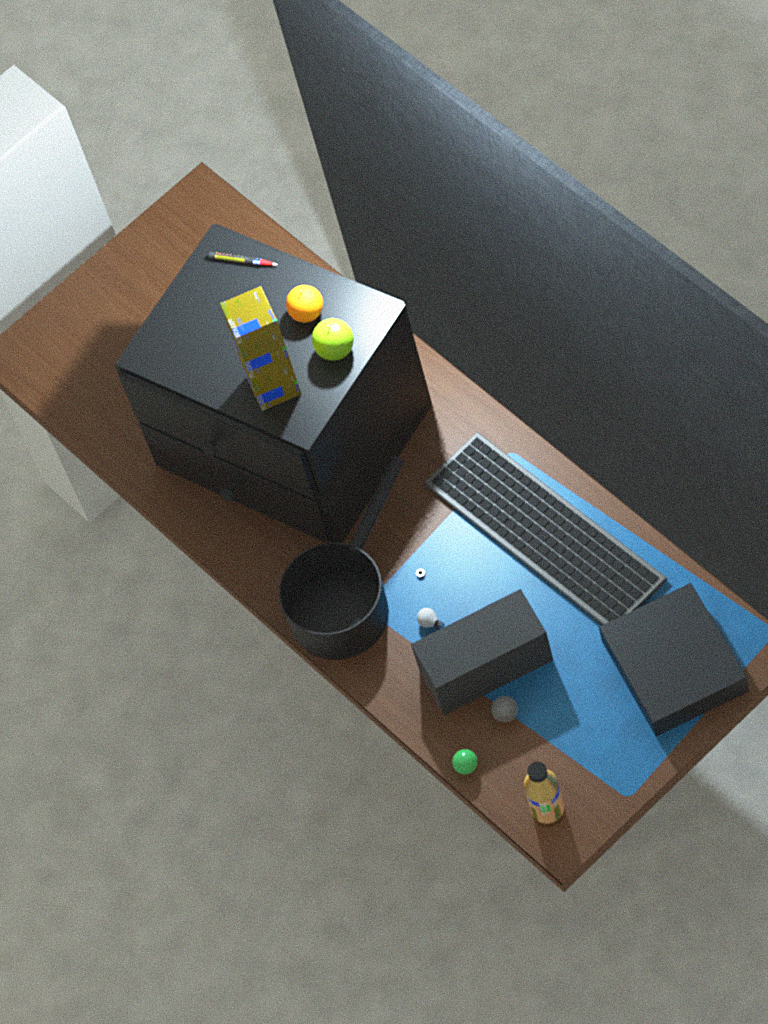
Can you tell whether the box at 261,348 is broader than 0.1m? no
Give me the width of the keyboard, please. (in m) Somewhere near 0.13m.
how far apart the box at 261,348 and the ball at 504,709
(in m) That's roughly 0.70m.
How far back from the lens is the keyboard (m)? Roughly 5.53m.
